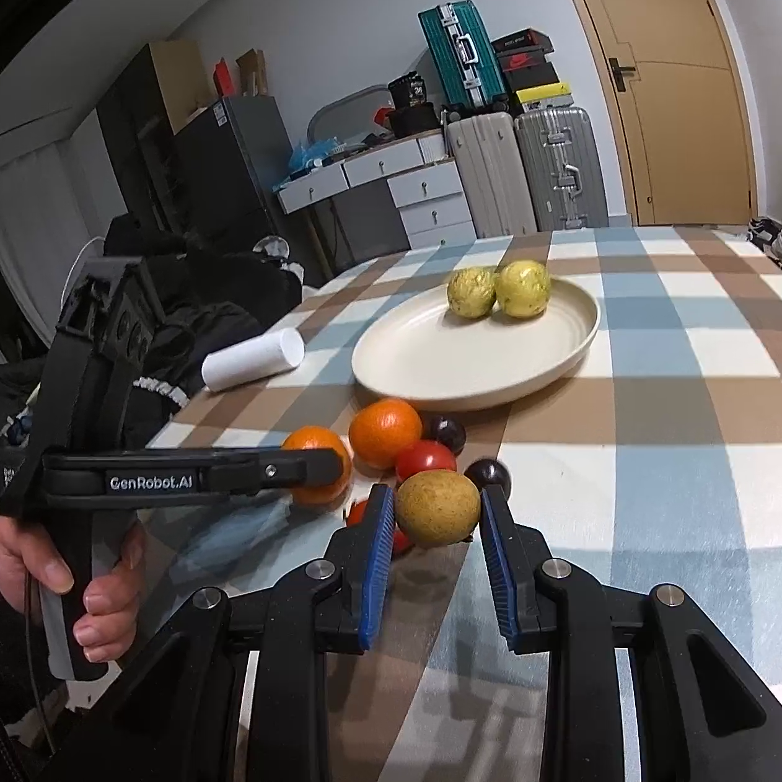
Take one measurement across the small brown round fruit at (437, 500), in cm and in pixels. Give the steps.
True size ~ 2.4 cm
Edges: (437, 470), (437, 546)
Size in the image = 546 - 470 = 76 px
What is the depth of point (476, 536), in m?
0.172
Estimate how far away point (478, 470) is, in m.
0.176
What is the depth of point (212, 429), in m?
0.337
